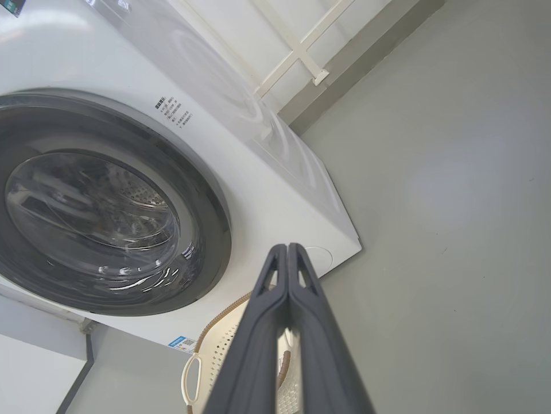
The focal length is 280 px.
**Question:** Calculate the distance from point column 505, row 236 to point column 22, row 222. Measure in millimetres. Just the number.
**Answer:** 790

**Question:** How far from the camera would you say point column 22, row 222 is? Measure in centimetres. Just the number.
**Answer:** 48.1

